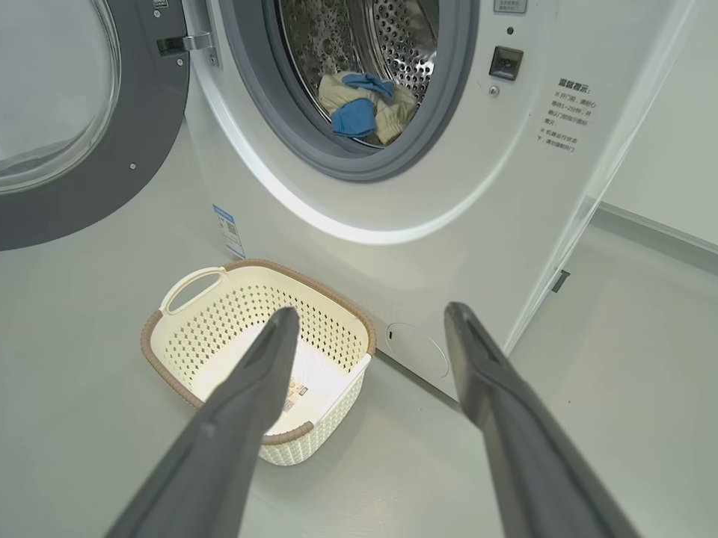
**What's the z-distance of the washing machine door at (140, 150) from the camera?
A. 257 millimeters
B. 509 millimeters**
B

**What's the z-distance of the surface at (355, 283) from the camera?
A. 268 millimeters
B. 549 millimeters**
B

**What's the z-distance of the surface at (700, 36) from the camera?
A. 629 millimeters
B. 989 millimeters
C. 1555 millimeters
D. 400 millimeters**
A

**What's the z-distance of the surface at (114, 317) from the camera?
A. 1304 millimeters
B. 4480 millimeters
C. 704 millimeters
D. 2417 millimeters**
C

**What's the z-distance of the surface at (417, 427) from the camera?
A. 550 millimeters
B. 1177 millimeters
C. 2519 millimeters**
A

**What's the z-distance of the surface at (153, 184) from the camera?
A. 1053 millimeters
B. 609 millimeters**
A

